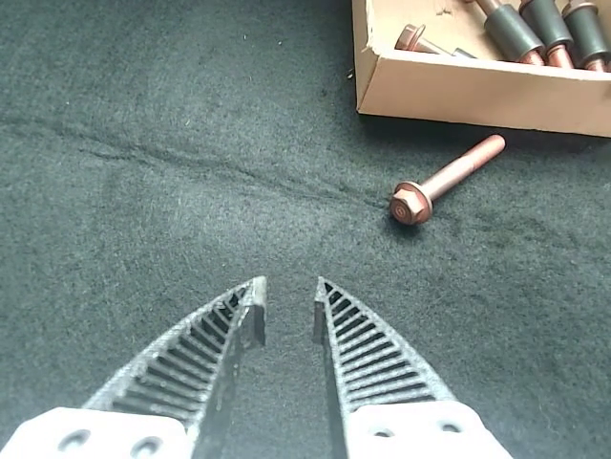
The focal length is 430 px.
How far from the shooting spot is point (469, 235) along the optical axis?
20.3cm

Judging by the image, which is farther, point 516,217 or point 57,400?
point 516,217

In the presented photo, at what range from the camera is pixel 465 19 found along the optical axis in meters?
0.27

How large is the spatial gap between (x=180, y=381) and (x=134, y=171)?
0.13 metres

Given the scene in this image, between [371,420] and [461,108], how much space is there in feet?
0.59

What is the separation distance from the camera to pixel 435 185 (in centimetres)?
19.5

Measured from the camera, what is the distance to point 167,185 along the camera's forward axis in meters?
0.20

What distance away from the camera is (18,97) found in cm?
20.3

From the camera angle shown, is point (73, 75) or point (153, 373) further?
point (73, 75)

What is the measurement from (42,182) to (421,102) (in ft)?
0.58

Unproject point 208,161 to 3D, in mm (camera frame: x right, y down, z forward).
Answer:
(-42, -29, 203)

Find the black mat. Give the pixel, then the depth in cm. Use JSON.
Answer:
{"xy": [143, 143], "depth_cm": 20.3}

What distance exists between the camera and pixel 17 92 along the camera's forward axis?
20.4 centimetres

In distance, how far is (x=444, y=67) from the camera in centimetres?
19.0

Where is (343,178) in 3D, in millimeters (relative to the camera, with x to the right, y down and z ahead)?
(22, -21, 207)

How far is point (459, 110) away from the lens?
218 mm

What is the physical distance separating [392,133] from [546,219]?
3.35 inches
